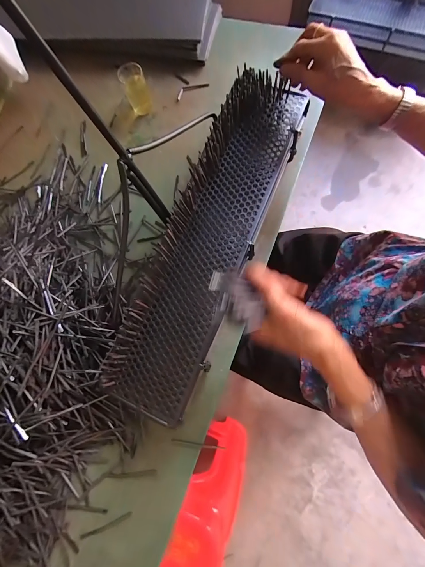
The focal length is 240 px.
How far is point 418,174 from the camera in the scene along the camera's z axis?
97.8 centimetres

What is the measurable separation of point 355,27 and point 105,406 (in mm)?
1435

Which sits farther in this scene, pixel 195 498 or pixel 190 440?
pixel 195 498

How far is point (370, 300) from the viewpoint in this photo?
1.207 feet

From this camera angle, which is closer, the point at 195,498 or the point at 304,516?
the point at 195,498

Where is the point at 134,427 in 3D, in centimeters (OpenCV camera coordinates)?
(-14.1, 26.1, 44.0)

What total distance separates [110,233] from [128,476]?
46.5 centimetres

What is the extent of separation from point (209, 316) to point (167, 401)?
0.460 ft

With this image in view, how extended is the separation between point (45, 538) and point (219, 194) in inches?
25.99

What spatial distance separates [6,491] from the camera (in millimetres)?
403

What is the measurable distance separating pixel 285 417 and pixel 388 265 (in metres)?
0.830

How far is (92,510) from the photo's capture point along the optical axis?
426mm

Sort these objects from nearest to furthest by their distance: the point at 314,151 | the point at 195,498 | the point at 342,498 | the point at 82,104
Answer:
1. the point at 82,104
2. the point at 195,498
3. the point at 342,498
4. the point at 314,151

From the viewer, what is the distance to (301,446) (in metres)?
0.948

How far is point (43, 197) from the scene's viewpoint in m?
0.558

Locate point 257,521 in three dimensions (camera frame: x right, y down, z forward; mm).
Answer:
(168, 889, 911)

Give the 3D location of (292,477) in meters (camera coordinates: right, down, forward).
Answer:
(0.300, 0.728, 0.918)

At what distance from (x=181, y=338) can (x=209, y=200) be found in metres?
0.240

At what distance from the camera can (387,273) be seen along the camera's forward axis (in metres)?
0.367

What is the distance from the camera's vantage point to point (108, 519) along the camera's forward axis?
42.1cm

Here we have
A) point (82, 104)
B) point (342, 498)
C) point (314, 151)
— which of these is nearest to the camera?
point (82, 104)

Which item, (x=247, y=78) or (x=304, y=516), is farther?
(x=304, y=516)

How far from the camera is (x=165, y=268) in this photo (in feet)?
1.351
